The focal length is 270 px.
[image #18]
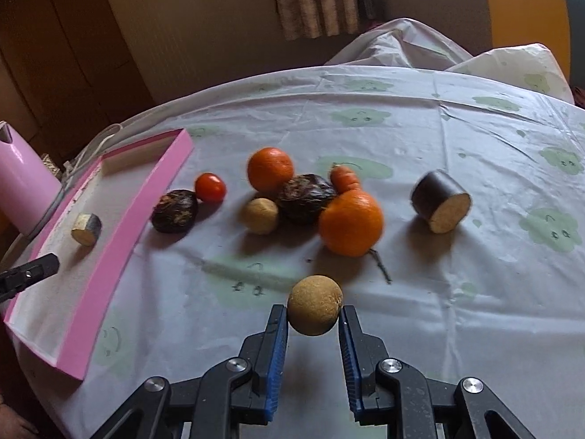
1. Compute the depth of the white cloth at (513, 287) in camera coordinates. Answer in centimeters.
13.1 cm
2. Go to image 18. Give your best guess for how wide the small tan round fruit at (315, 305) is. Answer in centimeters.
2.3 cm
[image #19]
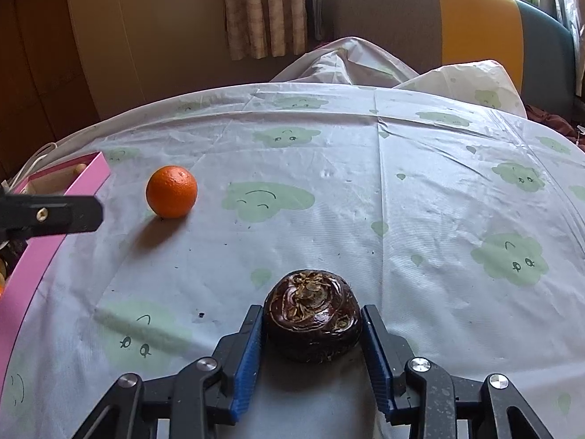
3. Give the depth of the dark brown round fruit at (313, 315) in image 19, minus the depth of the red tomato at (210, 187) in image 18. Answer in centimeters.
-11.3 cm
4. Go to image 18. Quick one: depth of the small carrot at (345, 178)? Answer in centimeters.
19.2 cm
